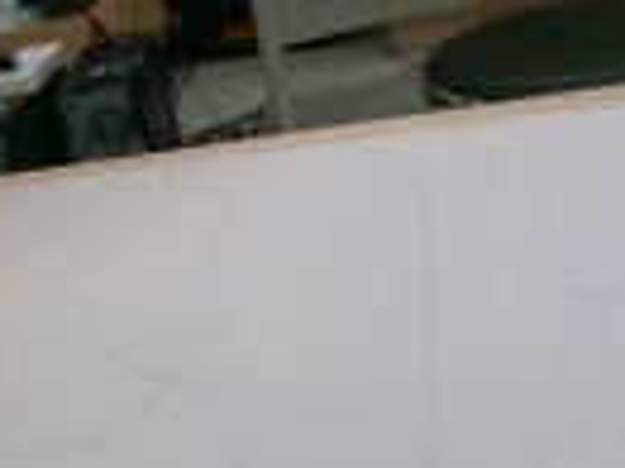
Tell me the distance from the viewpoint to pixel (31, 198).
17.5 inches
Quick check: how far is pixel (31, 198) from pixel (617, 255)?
9.6 inches
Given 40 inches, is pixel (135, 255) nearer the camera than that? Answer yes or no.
yes
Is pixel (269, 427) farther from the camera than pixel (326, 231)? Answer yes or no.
no
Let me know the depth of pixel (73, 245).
15.5 inches
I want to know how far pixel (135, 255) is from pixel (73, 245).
1.3 inches
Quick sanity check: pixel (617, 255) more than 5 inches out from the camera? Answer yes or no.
yes
